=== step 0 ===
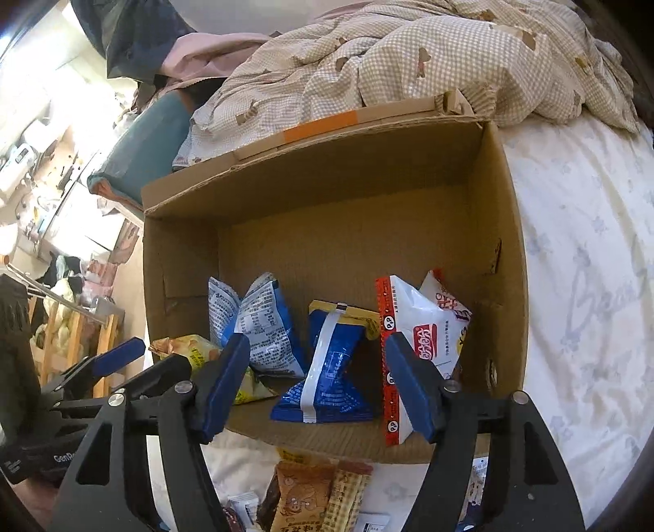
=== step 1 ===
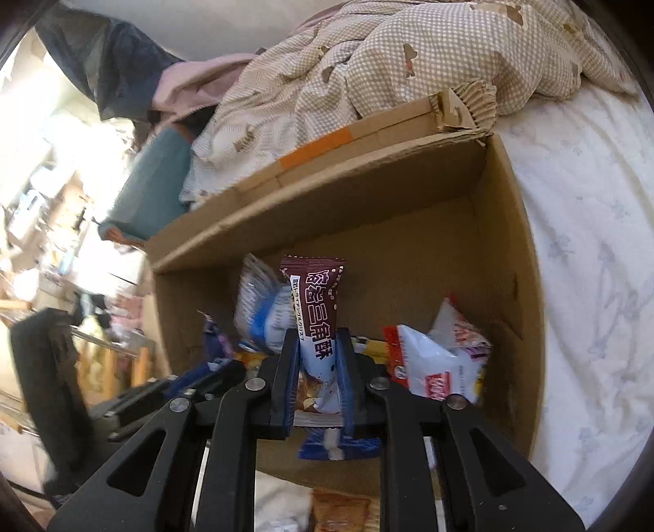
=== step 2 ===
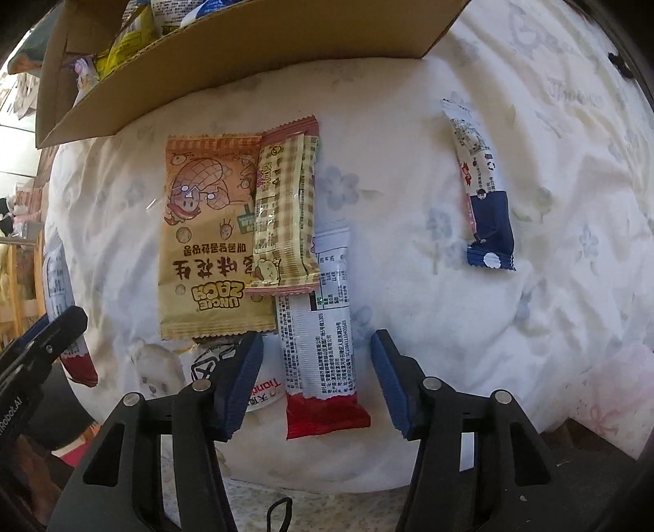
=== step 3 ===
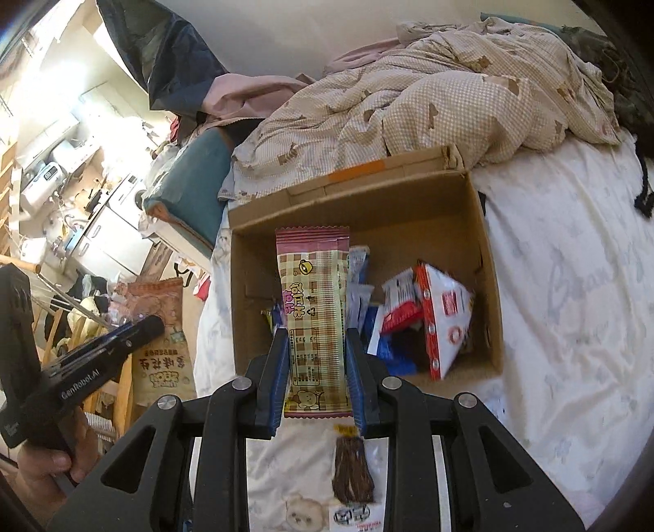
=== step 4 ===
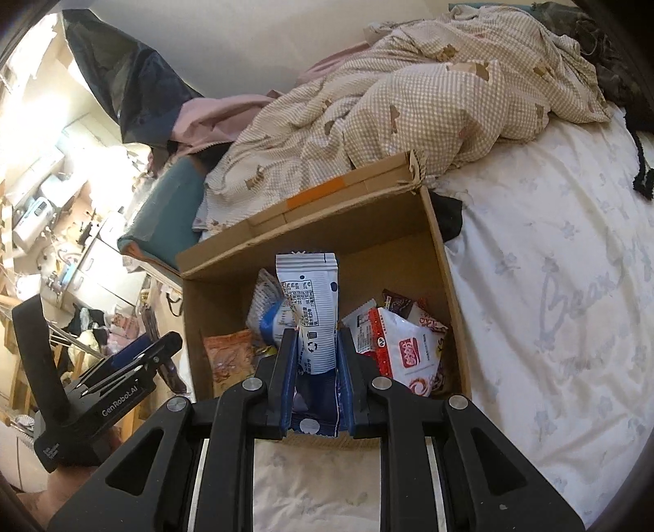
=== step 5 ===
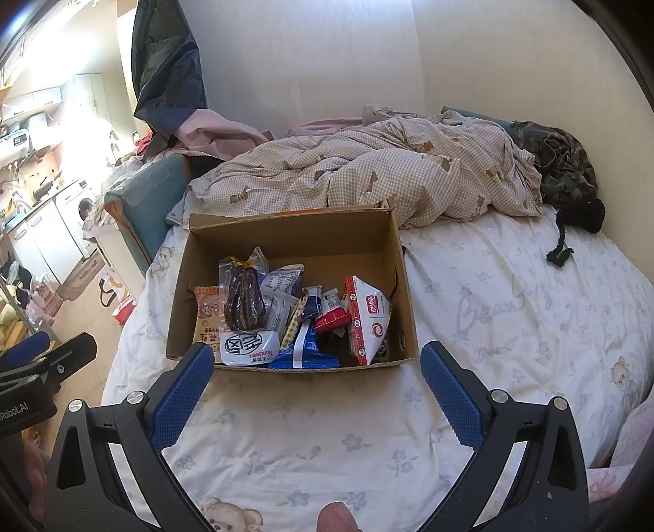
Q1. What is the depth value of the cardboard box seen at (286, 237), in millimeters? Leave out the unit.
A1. 347

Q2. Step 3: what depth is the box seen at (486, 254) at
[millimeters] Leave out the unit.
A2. 176

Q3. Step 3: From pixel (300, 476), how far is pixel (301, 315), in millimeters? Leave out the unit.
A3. 264

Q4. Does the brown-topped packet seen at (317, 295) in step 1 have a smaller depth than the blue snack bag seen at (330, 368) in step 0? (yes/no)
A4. yes

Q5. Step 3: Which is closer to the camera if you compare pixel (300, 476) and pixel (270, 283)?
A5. pixel (300, 476)

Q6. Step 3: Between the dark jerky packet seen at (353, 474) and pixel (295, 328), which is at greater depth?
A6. dark jerky packet seen at (353, 474)

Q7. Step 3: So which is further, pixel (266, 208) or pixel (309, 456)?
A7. pixel (266, 208)

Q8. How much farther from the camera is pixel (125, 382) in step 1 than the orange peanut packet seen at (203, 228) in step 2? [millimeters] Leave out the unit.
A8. 1154

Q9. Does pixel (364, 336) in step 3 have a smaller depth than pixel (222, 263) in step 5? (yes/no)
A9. yes

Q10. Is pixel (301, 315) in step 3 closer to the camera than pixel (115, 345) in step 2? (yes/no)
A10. yes

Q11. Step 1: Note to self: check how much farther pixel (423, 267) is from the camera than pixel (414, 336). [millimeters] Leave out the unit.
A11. 65

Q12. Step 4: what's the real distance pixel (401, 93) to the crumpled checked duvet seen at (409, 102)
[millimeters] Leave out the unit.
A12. 26

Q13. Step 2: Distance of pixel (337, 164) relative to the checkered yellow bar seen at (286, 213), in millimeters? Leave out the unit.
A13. 39

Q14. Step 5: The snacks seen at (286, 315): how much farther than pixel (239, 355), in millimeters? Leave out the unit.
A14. 58

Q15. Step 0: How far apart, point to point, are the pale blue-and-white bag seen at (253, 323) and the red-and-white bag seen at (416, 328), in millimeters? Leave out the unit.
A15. 131

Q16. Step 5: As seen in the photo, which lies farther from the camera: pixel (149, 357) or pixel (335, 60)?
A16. pixel (335, 60)

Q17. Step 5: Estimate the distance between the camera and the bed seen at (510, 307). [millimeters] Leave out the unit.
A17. 304

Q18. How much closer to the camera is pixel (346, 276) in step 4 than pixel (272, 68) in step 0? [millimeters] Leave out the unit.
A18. 152

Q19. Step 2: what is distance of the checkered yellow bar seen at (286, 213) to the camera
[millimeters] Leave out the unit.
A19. 112

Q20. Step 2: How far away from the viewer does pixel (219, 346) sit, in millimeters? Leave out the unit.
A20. 129

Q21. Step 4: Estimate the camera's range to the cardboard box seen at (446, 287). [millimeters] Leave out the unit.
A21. 157

